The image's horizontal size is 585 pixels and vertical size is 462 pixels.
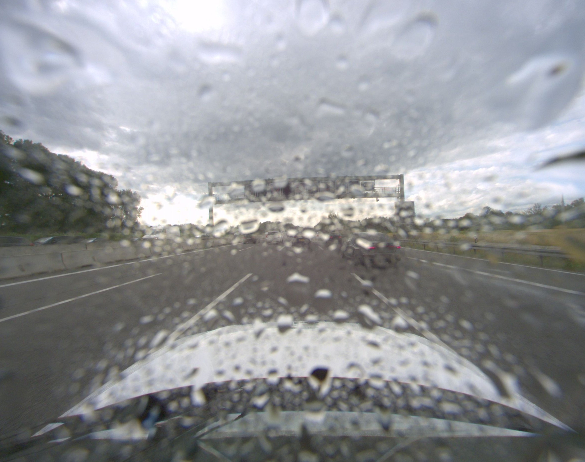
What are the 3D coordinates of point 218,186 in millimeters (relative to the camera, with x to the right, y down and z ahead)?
(-10286, -6215, 34052)

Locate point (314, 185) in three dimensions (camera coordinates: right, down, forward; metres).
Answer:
(3.09, -6.28, 33.50)

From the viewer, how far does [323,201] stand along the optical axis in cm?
3369

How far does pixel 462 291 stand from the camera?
20.1 feet

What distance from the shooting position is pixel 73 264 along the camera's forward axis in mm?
11180

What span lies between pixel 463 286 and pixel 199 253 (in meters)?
17.8

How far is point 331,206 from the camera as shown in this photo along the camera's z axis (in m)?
33.7

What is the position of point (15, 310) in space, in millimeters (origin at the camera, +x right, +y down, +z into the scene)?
(-5716, 1613, 5099)

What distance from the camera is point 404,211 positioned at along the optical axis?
32438 mm

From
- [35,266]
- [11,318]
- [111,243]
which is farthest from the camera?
[111,243]

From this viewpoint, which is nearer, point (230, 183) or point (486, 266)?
point (486, 266)

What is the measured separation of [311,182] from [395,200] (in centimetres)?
1132

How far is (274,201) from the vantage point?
111 feet

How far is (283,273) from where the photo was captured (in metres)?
9.13

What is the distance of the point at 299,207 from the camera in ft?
111

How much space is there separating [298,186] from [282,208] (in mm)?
3757

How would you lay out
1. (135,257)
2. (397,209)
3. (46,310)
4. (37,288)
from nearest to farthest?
1. (46,310)
2. (37,288)
3. (135,257)
4. (397,209)

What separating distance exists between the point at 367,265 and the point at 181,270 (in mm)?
7763

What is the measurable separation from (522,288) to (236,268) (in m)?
9.49

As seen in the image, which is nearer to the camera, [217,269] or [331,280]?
[331,280]

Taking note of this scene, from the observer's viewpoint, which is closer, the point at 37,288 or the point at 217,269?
the point at 37,288

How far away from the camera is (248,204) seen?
112ft

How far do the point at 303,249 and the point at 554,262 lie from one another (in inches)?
603
